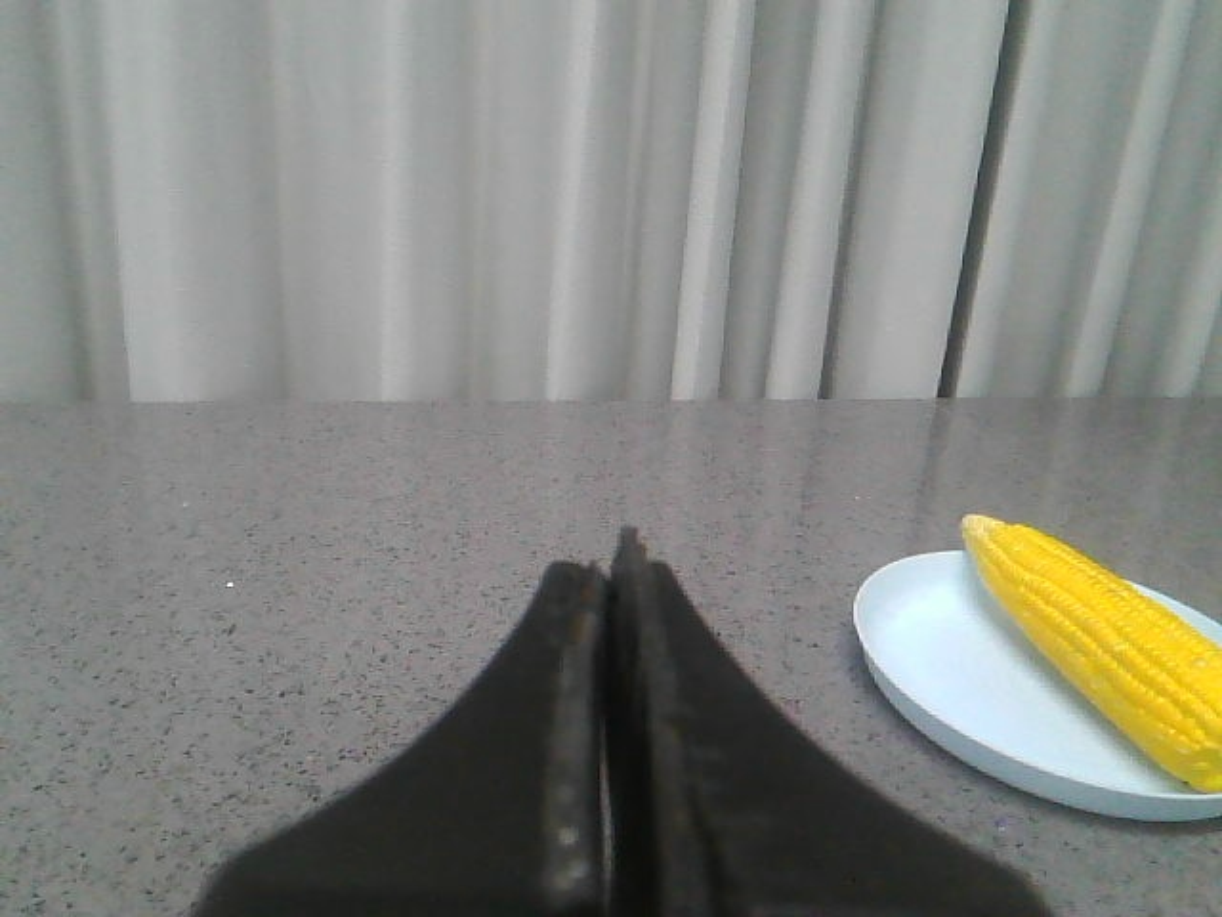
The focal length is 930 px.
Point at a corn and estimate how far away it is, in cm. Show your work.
Location: (1121, 648)
Edges: (1069, 679), (1143, 597)
Size in pixels = sqrt((1143 - 1069)^2 + (679 - 597)^2) = 110 px
Actual size ≈ 5.0 cm
Depth = focal length * actual size / size in pixels = 930 * 5.0 / 110 = 42.3 cm
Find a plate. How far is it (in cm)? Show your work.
Location: (957, 667)
Edges: (871, 575), (1130, 818)
Size in pixels = sqrt((1130 - 871)^2 + (818 - 575)^2) = 355 px
Actual size ≈ 15.4 cm
Depth = focal length * actual size / size in pixels = 930 * 15.4 / 355 = 40.3 cm
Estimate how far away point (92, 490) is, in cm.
57.0
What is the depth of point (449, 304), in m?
0.744
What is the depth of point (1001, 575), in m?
0.455
